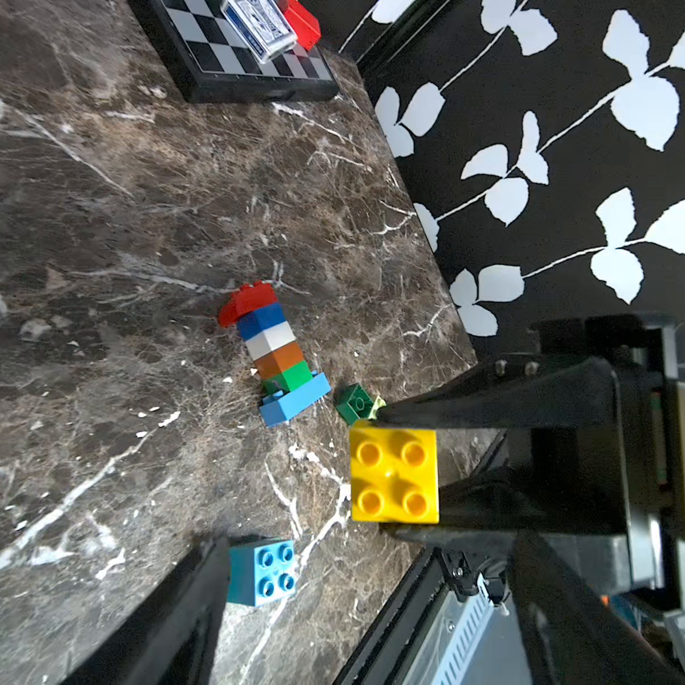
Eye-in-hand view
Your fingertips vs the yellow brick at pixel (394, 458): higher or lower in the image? In the image, the fingertips appear lower than the yellow brick at pixel (394, 458).
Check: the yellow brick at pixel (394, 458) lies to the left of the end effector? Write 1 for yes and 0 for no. 0
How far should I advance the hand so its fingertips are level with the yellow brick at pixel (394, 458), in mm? Still 42 mm.
